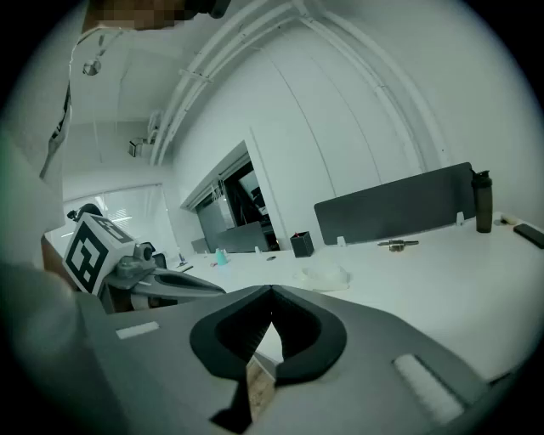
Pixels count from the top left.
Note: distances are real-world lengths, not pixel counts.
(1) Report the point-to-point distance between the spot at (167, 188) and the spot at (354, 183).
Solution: That's roughly 302.0cm.
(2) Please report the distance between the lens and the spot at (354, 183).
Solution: 68.8cm.
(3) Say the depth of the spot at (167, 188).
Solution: It's 212.2cm away.
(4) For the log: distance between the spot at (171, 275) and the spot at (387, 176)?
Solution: I'd say 96.3cm.
